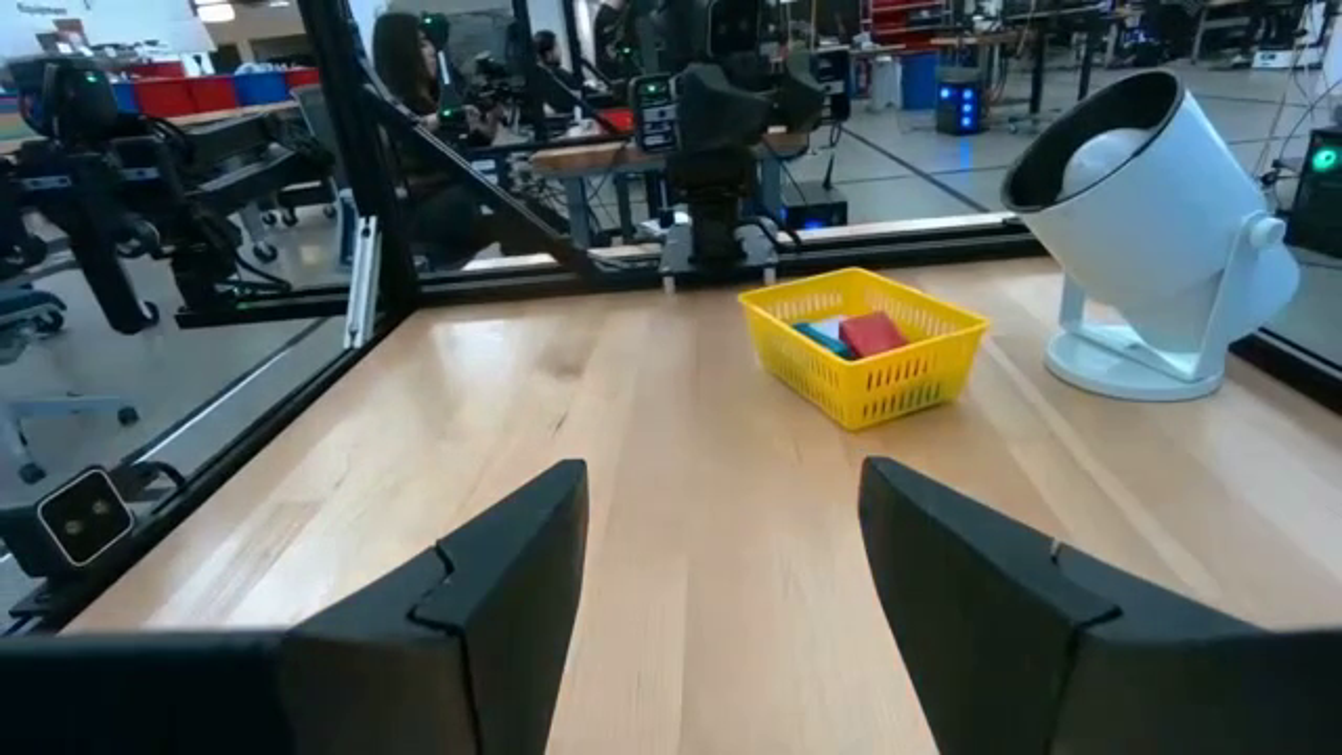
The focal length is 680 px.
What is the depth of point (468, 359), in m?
0.623
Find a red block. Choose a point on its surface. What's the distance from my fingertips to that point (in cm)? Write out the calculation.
Where the fingertips would meet: pixel (735, 491), depth ≈ 10.9 cm
Red block: pixel (869, 332), depth ≈ 46.9 cm
Forward = object depth − fingertip depth = 46.9 − 10.9 = 36.0 cm
Right of the fingertips ≈ 12.7 cm
Down from the fingertips ≈ -4.8 cm
Straight-line distance = √(forward² + right² + down²) = √(36.0² + 12.7² + (-4.8)²) = 38.5 cm
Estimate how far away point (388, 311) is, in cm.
74.8
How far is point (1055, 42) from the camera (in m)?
5.133
